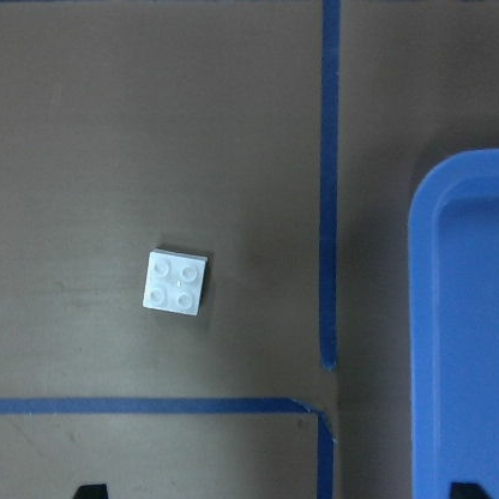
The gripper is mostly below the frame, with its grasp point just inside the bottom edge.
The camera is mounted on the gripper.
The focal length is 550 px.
> Aligning with the white block at (175, 275). Lateral correction? Vertical correction?
Left: 0.049 m; up: 0.049 m
> what is distance of the white block at (175, 275) to the camera
About 0.322 m
